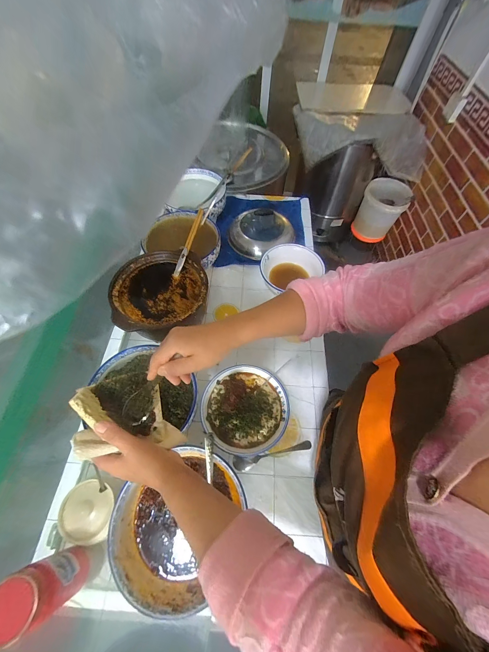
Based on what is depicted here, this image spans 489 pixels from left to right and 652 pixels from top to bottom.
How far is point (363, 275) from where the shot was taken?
35.7 centimetres

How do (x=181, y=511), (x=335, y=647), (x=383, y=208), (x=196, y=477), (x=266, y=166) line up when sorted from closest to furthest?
(x=335, y=647) < (x=181, y=511) < (x=196, y=477) < (x=266, y=166) < (x=383, y=208)

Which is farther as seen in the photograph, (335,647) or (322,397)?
(322,397)

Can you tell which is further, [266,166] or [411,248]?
[411,248]

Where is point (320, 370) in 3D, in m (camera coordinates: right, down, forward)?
(0.198, 0.116, 0.657)

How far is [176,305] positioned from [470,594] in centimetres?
57.9

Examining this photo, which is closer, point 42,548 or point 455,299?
point 455,299

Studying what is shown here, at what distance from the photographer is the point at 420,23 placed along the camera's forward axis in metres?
1.171

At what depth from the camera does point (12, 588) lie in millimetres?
315

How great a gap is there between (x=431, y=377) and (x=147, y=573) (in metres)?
0.537

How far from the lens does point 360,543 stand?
21.4 centimetres

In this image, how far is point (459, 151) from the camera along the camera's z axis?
3.615ft

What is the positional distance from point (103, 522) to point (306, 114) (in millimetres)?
1799

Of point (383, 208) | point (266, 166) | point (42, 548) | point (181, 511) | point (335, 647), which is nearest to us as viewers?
point (335, 647)

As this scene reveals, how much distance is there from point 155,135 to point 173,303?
3.450 ft

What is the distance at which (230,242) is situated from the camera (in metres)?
0.863

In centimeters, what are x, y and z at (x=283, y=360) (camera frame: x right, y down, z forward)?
(10.2, 9.1, 66.2)

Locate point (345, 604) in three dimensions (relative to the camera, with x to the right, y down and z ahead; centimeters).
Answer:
(9.0, 24.7, 22.4)

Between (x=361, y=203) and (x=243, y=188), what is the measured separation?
2.817 ft

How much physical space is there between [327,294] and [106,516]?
54.0cm

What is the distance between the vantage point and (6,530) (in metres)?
0.447

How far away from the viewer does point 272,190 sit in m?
1.137

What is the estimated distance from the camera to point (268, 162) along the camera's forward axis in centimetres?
113.0
